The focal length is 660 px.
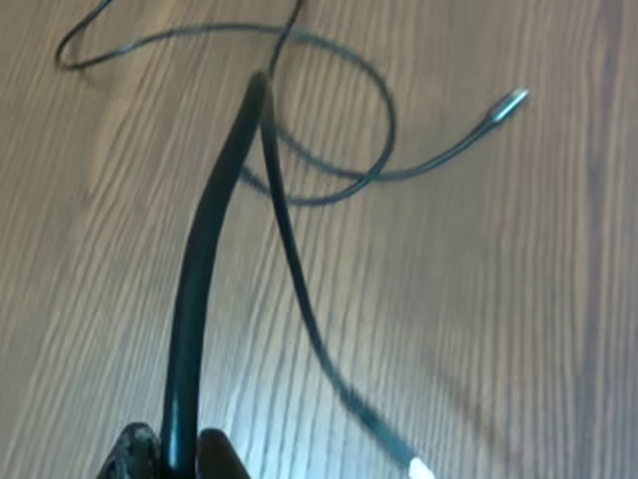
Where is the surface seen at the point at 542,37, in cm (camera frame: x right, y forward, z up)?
(15.7, 50.5, 14.6)

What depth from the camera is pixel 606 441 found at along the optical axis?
419 mm

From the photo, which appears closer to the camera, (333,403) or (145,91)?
(333,403)

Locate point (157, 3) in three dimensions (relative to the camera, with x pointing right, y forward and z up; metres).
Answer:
(-0.148, 0.581, 0.219)

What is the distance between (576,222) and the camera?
46.1 centimetres

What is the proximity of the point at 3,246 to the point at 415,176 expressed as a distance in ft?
1.136

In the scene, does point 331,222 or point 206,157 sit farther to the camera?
point 206,157

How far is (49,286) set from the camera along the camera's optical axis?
51.0 centimetres

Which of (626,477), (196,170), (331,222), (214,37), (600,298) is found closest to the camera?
(626,477)

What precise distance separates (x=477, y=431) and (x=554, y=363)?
6.3 cm

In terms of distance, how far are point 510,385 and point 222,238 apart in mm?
219

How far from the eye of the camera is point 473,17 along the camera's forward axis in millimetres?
519

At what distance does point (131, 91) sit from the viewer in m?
0.556

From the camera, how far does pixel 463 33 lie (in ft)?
1.696

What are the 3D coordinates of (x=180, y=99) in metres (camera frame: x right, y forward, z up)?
(-0.118, 0.544, 0.119)

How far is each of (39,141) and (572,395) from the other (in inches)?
18.05

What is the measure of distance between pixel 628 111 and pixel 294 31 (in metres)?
0.248

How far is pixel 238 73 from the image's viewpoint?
54.2 cm

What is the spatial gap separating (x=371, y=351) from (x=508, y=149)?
16.9 centimetres

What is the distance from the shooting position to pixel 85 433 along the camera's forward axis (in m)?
0.469

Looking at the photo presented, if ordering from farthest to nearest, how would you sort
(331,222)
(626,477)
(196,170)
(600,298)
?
(196,170), (331,222), (600,298), (626,477)

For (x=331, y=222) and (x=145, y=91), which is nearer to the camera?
(x=331, y=222)

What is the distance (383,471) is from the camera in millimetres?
432
